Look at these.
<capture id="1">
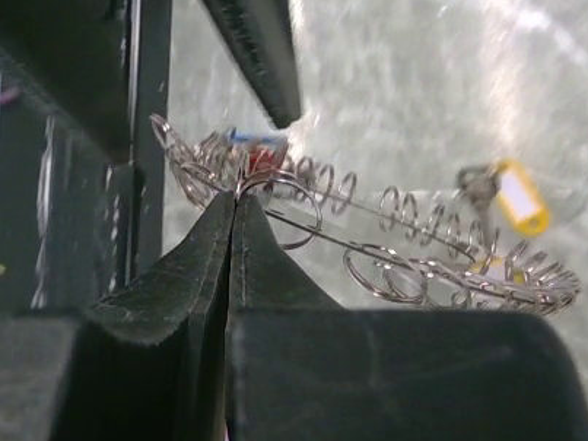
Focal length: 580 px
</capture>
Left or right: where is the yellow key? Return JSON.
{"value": "right"}

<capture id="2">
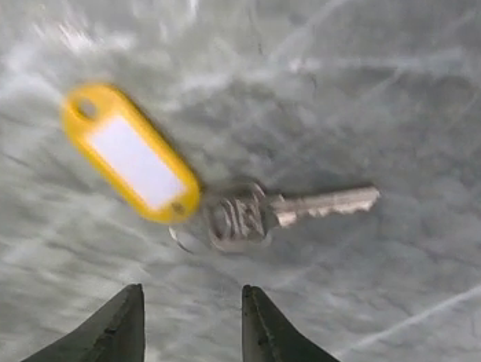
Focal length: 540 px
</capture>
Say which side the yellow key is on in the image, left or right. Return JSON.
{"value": "left"}

